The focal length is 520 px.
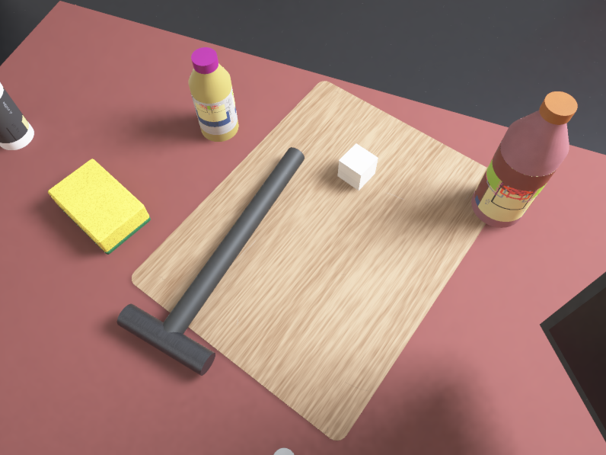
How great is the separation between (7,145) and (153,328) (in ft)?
1.138

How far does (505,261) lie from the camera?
61.8cm

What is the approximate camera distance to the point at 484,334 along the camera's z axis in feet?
1.889

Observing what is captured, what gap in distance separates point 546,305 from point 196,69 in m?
0.485

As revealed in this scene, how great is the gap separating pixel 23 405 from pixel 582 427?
57.5 cm

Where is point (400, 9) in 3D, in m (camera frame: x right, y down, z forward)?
(0.334, -0.749, 1.790)

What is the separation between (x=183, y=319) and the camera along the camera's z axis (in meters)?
0.559

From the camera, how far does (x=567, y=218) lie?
645 mm

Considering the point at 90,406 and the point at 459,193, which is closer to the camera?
the point at 90,406

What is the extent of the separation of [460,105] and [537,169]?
1.125 m

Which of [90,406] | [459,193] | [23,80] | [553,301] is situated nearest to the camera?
[90,406]

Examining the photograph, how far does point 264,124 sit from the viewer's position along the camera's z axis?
28.27 inches

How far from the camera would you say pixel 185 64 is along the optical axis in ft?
2.537

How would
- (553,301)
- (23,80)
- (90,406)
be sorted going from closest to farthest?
(90,406) < (553,301) < (23,80)

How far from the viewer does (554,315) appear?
1.542 feet

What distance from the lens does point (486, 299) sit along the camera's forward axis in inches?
23.43

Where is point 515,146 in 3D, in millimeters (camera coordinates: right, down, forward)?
(216, -82, 528)

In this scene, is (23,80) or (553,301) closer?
(553,301)

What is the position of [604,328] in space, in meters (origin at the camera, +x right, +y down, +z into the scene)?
(0.236, 0.079, 0.408)

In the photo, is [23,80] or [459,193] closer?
[459,193]

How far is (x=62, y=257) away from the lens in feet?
2.043

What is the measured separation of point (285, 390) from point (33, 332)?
28.8 centimetres
